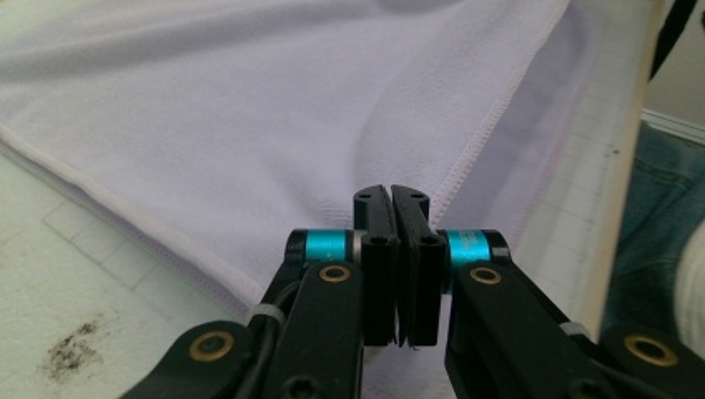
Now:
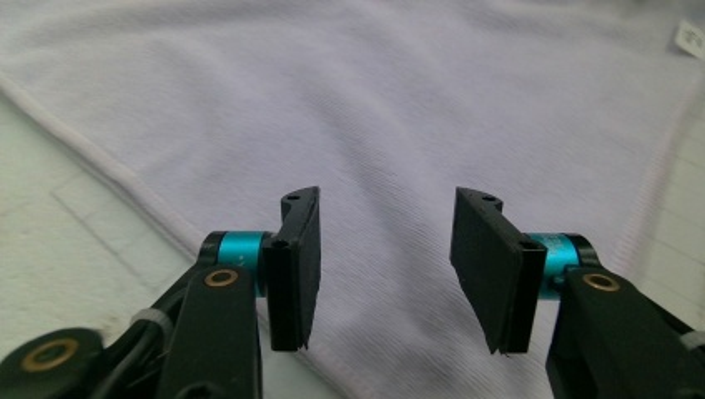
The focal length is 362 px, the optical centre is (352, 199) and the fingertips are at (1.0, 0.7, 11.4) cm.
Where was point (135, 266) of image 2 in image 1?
[115, 272]
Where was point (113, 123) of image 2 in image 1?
[98, 152]
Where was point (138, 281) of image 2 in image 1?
[118, 283]
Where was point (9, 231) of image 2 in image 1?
[9, 255]
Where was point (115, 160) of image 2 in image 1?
[99, 184]
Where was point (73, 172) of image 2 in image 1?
[59, 201]
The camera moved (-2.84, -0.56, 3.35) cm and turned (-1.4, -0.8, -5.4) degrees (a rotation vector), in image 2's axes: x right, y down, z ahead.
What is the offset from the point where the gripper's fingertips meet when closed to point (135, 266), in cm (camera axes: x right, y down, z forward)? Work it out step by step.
Match in image 1: (115, 272)
Lens distortion: small
With the camera's turn undone = (115, 272) rotated by (1.4, 0.8, 5.4) degrees = (118, 240)
Disparity in y = 240 - 266 = -26 px
Pixels from centre = 240 - 199 = 41 px
Depth = (focal length · move down - pixels from centre · move ahead) / disparity = (362 · (-0.56) - 41 · 3.35) / (-26) = (-202.72 - 137.35) / (-26) = -340.07 / (-26) = 13.1 cm
Right of the camera = (x - centre x) · depth / focal length = (135 - 352) · 13.1 / 362 = -7.9 cm
Down from the camera = (y - centre y) · depth / focal length = (266 - 199) · 13.1 / 362 = 2.4 cm
Offset = (right, down, depth) - fingertips = (-7.9, 2.4, 13.1) - (1.0, 0.7, 11.4) = (-8.9, 1.7, 1.7) cm
Between the fingers? no
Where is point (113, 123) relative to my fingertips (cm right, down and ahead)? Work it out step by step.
Match in image 1: (98, 152)
Lens distortion: small, but the shift is too small to rely on once the turn is undone
Estimated depth ≈ 17.6 cm
Right of the camera = (x - centre x) · depth / focal length = (113 - 352) · 17.6 / 362 = -11.6 cm
Down from the camera = (y - centre y) · depth / focal length = (123 - 199) · 17.6 / 362 = -3.7 cm
Offset = (right, down, depth) - fingertips = (-11.6, -3.7, 17.6) - (1.0, 0.7, 11.4) = (-12.6, -4.4, 6.2) cm
Between the fingers? no
